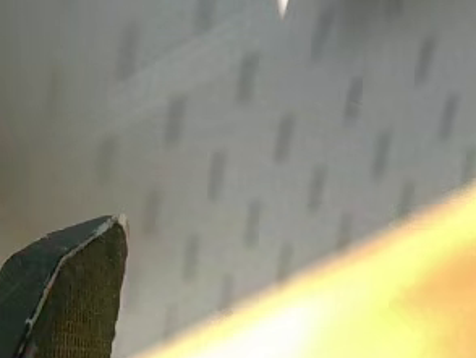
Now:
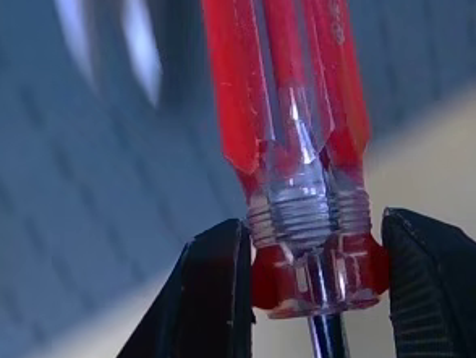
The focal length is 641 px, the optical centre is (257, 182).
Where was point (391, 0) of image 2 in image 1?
out of view
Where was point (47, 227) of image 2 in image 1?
[239, 154]
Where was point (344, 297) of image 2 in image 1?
moved
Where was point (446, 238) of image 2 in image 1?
on the gripper
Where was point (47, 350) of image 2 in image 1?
[236, 298]
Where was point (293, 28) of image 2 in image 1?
out of view
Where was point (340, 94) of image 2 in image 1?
moved
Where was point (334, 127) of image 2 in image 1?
moved
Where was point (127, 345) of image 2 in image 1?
on the gripper
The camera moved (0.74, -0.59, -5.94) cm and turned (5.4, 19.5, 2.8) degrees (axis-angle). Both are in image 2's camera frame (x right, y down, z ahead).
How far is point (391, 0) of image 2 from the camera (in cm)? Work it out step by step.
In image 1: out of view, so can't triangulate
Depth ≈ 28.2 cm
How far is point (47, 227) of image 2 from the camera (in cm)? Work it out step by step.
In image 1: (239, 154)
Lens distortion: small
With the camera's turn undone = (239, 154) rotated by (-5.4, -19.5, -2.8) degrees = (9, 222)
Disparity in x = 9 - 47 = -38 px
Pixels from centre = 9 - 257 = -248 px
Depth = (focal length * move right - pixels from centre * move ahead) / disparity = (641 * 0.74 - (-248) * (-5.94)) / (-38) = (474.34 - 1473.12) / (-38) = -998.78 / (-38) = 26.3 cm
